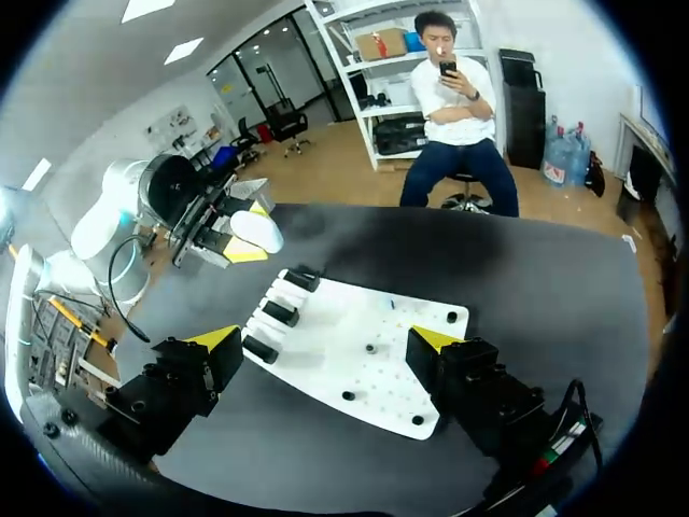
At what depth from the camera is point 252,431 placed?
0.706ft

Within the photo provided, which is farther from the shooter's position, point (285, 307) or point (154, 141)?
point (154, 141)

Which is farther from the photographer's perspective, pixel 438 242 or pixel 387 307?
pixel 438 242

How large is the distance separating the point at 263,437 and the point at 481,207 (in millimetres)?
1635

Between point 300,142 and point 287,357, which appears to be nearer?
point 287,357

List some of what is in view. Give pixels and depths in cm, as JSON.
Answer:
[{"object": "board", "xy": [356, 362], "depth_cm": 24.1}, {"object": "case", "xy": [256, 228], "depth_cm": 20.2}]

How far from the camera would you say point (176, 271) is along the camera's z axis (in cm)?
56.2

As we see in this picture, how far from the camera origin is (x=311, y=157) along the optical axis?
2830 millimetres

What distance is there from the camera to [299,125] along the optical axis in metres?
2.89

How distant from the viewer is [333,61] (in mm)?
2723

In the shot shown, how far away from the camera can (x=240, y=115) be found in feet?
12.92

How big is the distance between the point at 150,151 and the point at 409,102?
399.3cm

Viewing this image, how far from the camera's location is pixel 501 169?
0.79 metres

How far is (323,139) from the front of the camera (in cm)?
320.9

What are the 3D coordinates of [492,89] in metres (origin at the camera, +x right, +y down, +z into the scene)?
(0.821, -0.825, 0.719)

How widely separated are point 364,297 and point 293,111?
334.4 cm

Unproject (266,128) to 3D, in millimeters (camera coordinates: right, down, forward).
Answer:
(-1342, -2512, 4069)

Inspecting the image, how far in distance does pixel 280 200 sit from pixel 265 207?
1.82 meters
